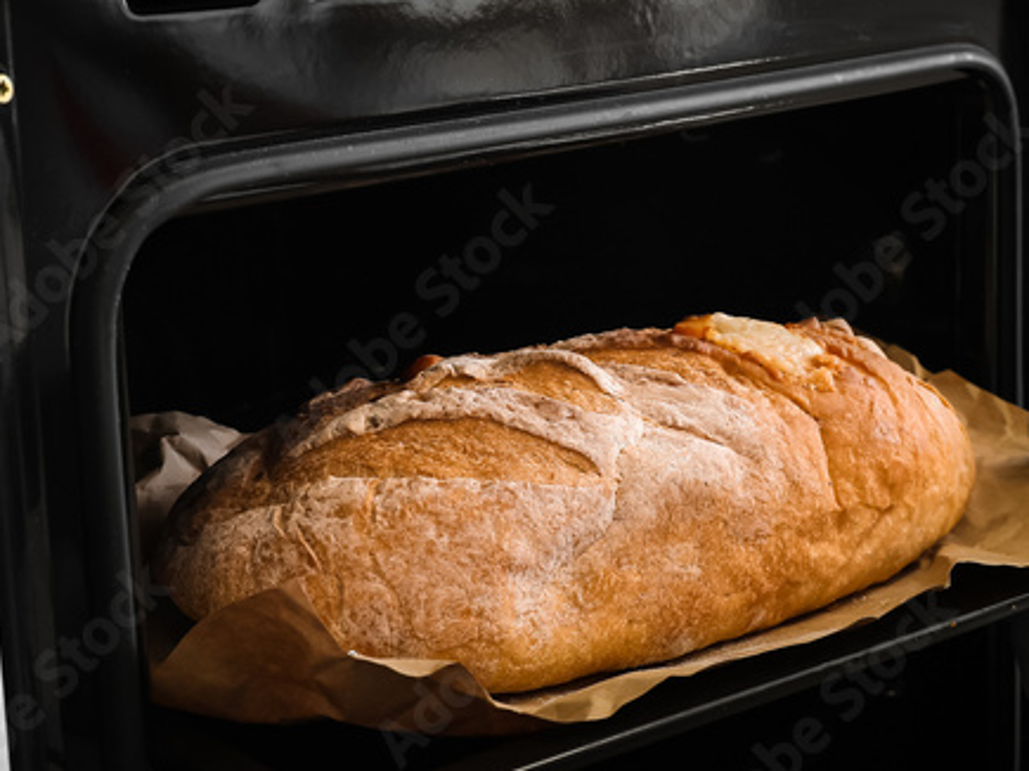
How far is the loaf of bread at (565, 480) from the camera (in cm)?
80.0
